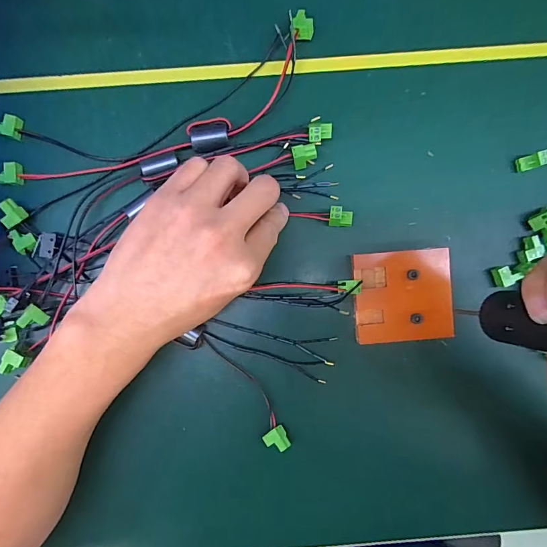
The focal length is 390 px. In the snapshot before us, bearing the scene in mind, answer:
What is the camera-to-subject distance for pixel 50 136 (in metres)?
0.306

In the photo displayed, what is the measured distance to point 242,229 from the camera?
235 millimetres

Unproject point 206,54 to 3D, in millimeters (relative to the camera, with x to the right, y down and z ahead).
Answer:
(-54, -174, 315)

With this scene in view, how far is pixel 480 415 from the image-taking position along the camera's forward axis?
0.326m

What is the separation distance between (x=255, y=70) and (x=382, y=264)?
18.4 centimetres

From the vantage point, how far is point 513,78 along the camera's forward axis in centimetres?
33.3

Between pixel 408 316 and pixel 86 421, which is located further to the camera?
pixel 408 316

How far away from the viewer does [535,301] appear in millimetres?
199

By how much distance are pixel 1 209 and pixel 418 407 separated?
0.363 meters

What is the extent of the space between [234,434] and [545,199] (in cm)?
32.1

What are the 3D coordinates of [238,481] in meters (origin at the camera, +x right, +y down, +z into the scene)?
(-0.030, 0.176, 0.316)

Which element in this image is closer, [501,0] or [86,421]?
[86,421]

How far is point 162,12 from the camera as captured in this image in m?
0.312

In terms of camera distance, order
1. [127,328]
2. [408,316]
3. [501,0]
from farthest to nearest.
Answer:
[501,0] → [408,316] → [127,328]

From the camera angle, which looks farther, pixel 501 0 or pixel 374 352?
pixel 501 0

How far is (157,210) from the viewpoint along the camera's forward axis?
234 millimetres

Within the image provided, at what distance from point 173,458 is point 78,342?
146mm

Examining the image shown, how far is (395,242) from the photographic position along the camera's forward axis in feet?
1.060

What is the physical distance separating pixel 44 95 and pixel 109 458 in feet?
0.968

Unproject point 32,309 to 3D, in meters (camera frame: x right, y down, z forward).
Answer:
(-0.182, 0.027, 0.284)

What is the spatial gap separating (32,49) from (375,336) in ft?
1.143

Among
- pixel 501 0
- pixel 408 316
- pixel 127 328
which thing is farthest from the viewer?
pixel 501 0

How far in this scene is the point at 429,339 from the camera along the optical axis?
0.313 meters
